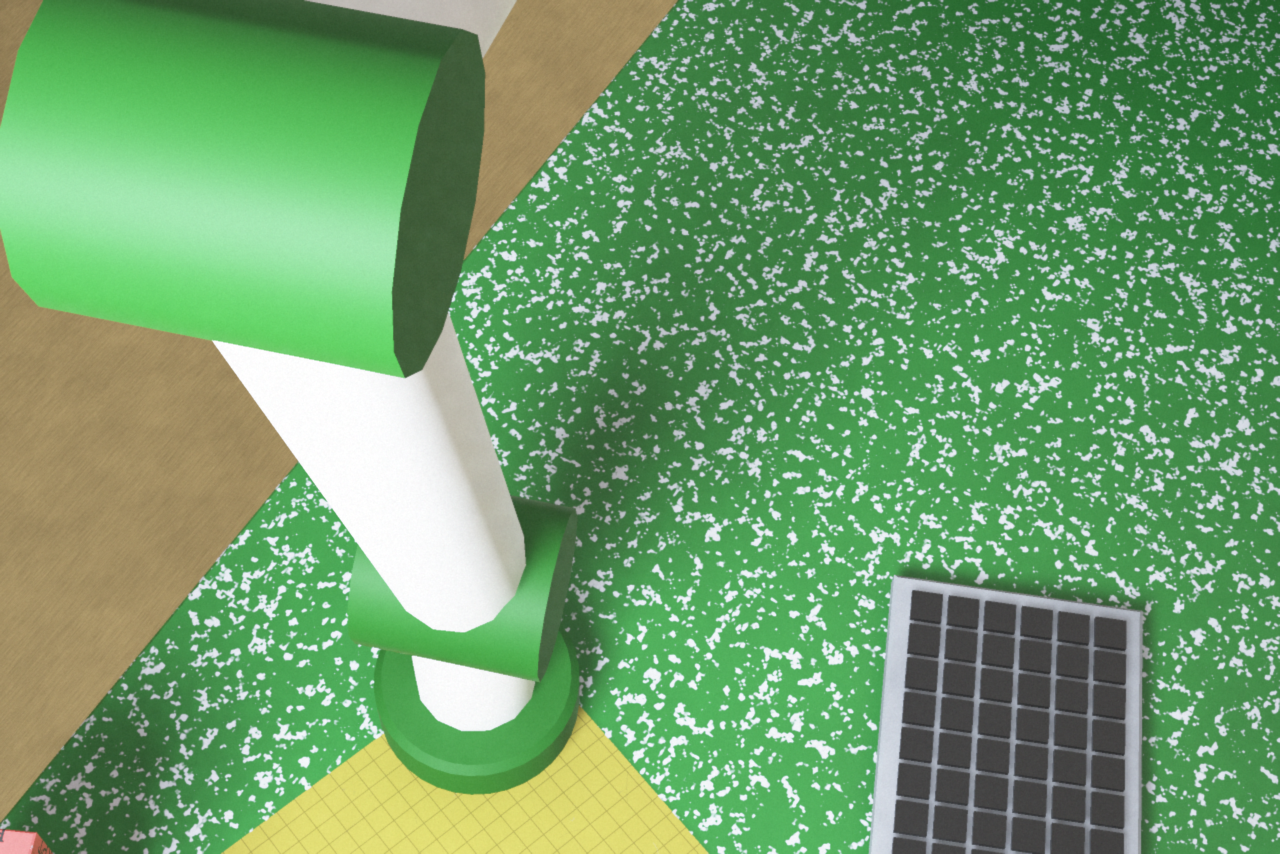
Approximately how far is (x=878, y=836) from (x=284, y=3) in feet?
2.006

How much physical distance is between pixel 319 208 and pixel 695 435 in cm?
66.1

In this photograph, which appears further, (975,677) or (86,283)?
(975,677)

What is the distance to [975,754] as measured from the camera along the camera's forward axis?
0.916m

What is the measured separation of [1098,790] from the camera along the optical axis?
909 millimetres

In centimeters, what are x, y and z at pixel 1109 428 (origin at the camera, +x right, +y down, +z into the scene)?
(26.2, 0.1, 103.1)

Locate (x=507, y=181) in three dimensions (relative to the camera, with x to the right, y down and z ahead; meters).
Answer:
(-0.134, -0.249, 1.871)

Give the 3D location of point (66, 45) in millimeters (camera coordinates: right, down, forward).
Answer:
(-116, -77, 373)

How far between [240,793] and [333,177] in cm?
60.4

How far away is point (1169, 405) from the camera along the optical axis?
3.411 feet

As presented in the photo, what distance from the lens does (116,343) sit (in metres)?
1.758

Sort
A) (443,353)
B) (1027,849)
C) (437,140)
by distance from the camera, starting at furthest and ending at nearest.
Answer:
(1027,849), (443,353), (437,140)

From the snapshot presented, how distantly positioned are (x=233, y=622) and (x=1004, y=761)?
39.8 centimetres

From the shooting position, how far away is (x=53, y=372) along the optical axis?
174.0 cm

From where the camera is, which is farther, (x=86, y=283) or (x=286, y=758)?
(x=286, y=758)

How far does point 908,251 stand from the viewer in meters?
1.088

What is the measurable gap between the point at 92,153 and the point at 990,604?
26.36 inches

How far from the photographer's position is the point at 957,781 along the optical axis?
90.6 cm

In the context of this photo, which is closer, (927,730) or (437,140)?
(437,140)

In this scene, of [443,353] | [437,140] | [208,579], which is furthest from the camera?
[208,579]

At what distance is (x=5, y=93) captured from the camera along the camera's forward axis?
190.8 cm

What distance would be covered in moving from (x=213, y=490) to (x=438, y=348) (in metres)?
1.234

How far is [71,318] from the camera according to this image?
1771 mm
